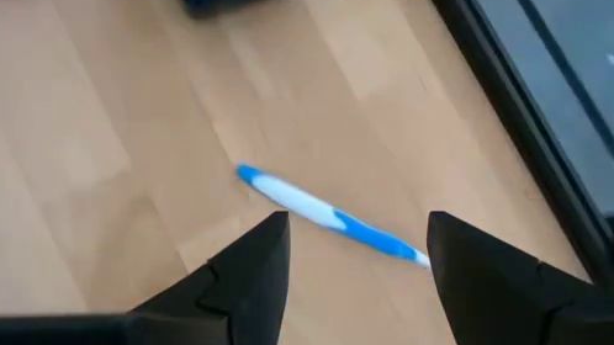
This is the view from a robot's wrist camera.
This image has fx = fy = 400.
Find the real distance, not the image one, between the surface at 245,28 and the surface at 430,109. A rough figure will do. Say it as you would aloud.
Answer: fourteen centimetres
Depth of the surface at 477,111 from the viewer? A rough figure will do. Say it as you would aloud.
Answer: twenty-nine centimetres
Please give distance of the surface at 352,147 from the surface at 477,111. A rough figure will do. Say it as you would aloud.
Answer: eleven centimetres
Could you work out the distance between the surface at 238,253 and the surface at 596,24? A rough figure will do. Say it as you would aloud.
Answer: one hundred ninety-five centimetres
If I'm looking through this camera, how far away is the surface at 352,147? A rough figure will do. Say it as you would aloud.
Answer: twenty-five centimetres
